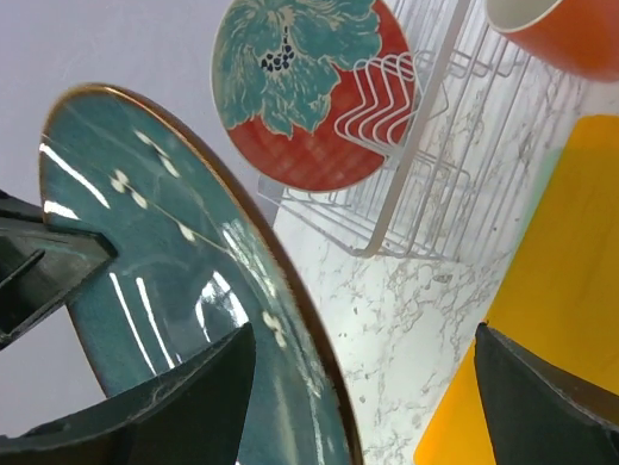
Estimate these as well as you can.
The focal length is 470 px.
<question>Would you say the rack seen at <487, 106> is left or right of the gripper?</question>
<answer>Right.</answer>
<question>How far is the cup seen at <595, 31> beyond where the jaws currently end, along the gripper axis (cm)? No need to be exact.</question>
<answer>21 centimeters.</answer>
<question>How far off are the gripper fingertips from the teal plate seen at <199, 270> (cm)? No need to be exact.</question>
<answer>7 centimeters.</answer>
